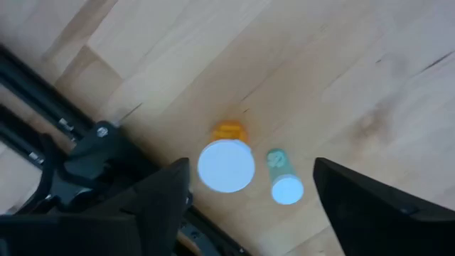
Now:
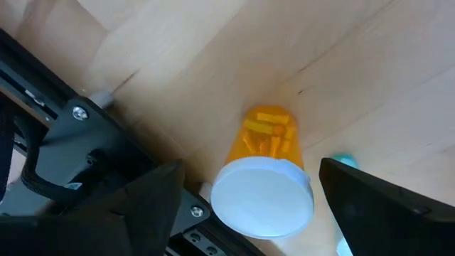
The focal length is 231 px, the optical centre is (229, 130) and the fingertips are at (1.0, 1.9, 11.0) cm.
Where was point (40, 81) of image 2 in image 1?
[72, 113]
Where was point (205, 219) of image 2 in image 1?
[189, 206]
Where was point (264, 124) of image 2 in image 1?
[226, 132]
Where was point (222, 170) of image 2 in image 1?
[203, 150]
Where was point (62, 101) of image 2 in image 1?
[86, 127]
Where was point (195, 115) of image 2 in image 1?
[180, 131]
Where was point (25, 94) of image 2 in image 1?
[59, 122]
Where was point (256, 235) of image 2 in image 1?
[225, 190]
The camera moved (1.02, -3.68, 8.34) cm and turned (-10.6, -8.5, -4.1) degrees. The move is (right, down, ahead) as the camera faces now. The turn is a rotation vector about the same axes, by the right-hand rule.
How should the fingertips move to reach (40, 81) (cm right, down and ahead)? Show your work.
Same point in image 1: (72, 113)
Lens distortion: small
With the camera's turn undone = (72, 113) rotated by (10.6, 8.5, 4.1) degrees = (117, 63)
Shift in x = 117 - 40 = 77 px
Pixels from centre = 117 - 229 = -112 px
Depth = (focal length * move right - pixels from centre * move ahead) / shift = (231 * 1.02 - (-112) * 8.34) / 77 = (235.62 - (-934.08)) / 77 = 1169.7 / 77 = 15.2 cm
Right of the camera ≈ -12.6 cm
Down from the camera ≈ -3.3 cm
From the fingertips = (right, down, depth) - fingertips = (-12.6, -3.3, 15.2) - (1.0, 1.9, 11.0) = (-13.6, -5.2, 4.2) cm
Between the fingers? no
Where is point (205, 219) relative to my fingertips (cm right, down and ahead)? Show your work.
Same point in image 1: (189, 206)
Lens distortion: small
With the camera's turn undone = (189, 206) rotated by (10.6, 8.5, 4.1) degrees = (221, 158)
Shift in y = 158 - 219 = -61 px
Pixels from centre = 158 - 130 = 28 px
Depth = (focal length * move down - pixels from centre * move ahead) / shift = (231 * (-3.68) - 28 * 8.34) / (-61) = (-850.08 - 233.52) / (-61) = -1083.6 / (-61) = 17.8 cm
Right of the camera = (x - centre x) * depth / focal length = (205 - 229) * 17.8 / 231 = -1.8 cm
Down from the camera = (y - centre y) * depth / focal length = (219 - 130) * 17.8 / 231 = 6.9 cm
From the fingertips = (right, down, depth) - fingertips = (-1.8, 6.9, 17.8) - (1.0, 1.9, 11.0) = (-2.8, 5.0, 6.8) cm
Between the fingers? no
